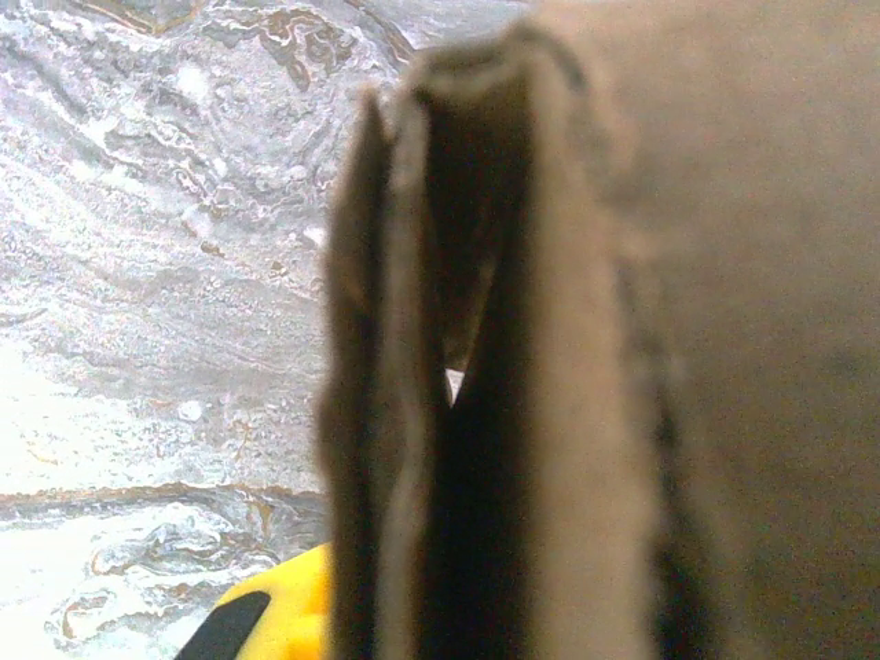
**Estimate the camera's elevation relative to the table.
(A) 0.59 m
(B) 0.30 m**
B

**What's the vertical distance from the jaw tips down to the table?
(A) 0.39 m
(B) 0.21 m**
B

